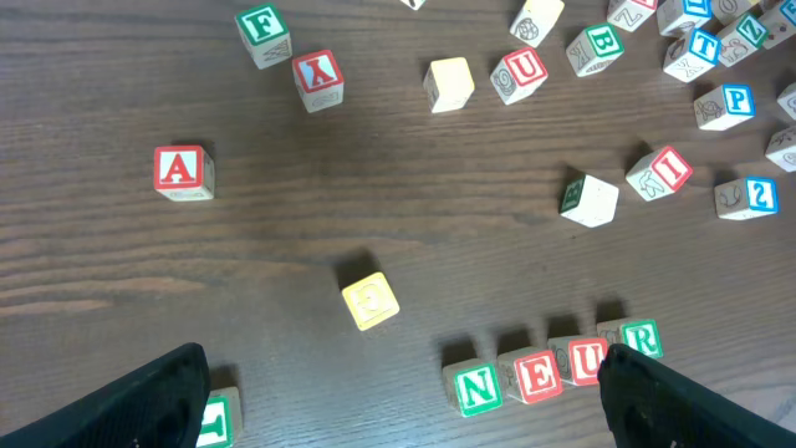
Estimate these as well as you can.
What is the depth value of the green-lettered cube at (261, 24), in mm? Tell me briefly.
The green-lettered cube at (261, 24) is at a depth of 295 mm.
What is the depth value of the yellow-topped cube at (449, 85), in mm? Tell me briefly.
The yellow-topped cube at (449, 85) is at a depth of 310 mm.
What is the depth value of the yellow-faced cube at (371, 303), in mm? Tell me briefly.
The yellow-faced cube at (371, 303) is at a depth of 270 mm.
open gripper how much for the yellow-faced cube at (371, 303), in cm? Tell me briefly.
In reality, the yellow-faced cube at (371, 303) is 3.0 cm wide.
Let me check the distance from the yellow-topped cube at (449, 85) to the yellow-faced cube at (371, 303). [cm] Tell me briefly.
From the yellow-topped cube at (449, 85) to the yellow-faced cube at (371, 303) it is 17.3 cm.
